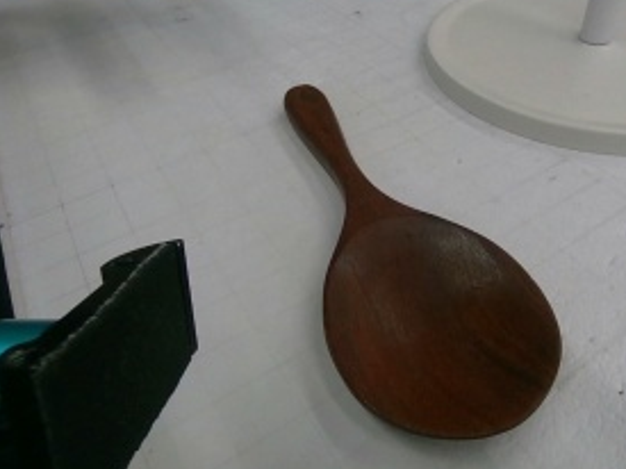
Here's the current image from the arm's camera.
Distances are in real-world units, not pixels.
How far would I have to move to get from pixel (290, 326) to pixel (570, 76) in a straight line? The distance is about 210 mm.
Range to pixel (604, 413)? About 143 mm.
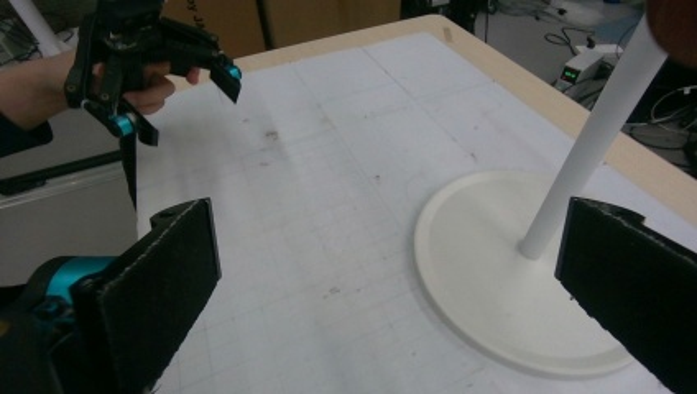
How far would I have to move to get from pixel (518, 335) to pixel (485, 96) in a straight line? The distance is about 345 mm.
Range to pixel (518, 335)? About 272 mm.
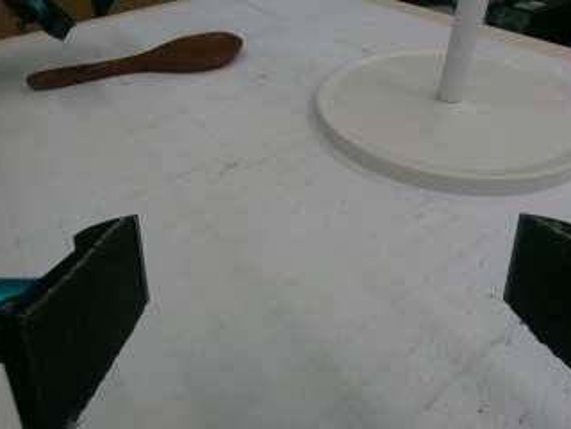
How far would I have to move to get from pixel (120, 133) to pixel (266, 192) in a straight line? The distance is about 145 mm.
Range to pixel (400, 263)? About 200 mm.
